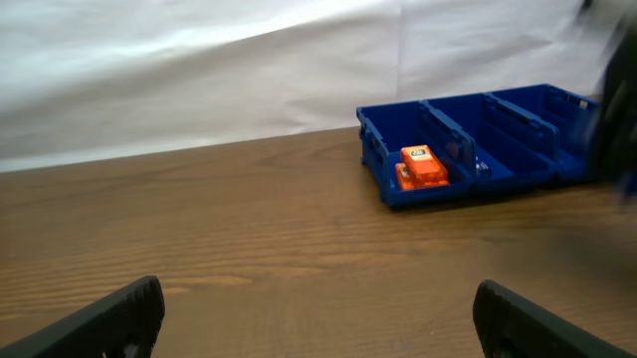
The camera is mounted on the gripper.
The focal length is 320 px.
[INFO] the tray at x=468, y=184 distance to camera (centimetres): 36.5
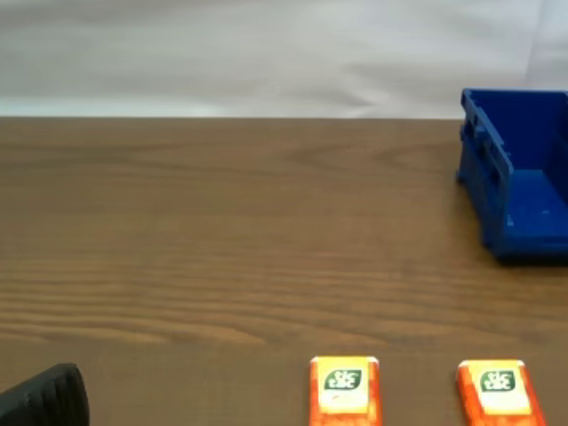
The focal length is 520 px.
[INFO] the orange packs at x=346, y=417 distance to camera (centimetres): 26.7
